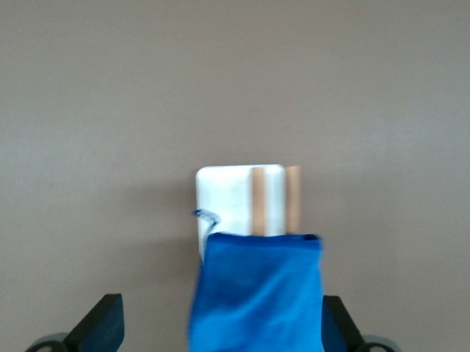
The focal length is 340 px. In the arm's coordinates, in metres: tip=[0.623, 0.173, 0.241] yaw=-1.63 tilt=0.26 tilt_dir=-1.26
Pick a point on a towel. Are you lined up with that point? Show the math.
Towel: at (258, 310)
Where the gripper would land: (199, 270)
Error right in the picture ~ 0.044 m
Error up in the picture ~ -0.034 m
Picture right, in the arm's axes = (cos(yaw), sin(yaw)) = (cos(-1.63), sin(-1.63)) = (-0.059, -0.998)
Picture up, in the arm's axes = (-sin(yaw), cos(yaw)) = (0.998, -0.059)
Move = error right * picture right + error up * picture up = 0.044 * (-0.059, -0.998) + (-0.034) * (0.998, -0.059) = (-0.037, -0.042) m
Goal = tip + move = (0.623, 0.173) + (-0.037, -0.042) = (0.586, 0.131) m
Distance to move = sqrt((-0.037)**2 + (-0.042)**2) = 0.056 m
Lined up (within 0.02 m)? 0.056 >= 0.02, so no
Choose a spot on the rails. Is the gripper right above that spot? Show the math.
Rails: at (293, 201)
Where the gripper would land: (199, 270)
Error right in the picture ~ 0.140 m
Error up in the picture ~ 0.046 m
Picture right, in the arm's axes = (cos(yaw), sin(yaw)) = (cos(-1.63), sin(-1.63)) = (-0.059, -0.998)
Picture up, in the arm's axes = (-sin(yaw), cos(yaw)) = (0.998, -0.059)
Move = error right * picture right + error up * picture up = 0.140 * (-0.059, -0.998) + 0.046 * (0.998, -0.059) = (0.038, -0.142) m
Goal = tip + move = (0.623, 0.173) + (0.038, -0.142) = (0.661, 0.031) m
Distance to move = sqrt(0.038**2 + (-0.142)**2) = 0.147 m
Lined up (within 0.02 m)? 0.147 >= 0.02, so no
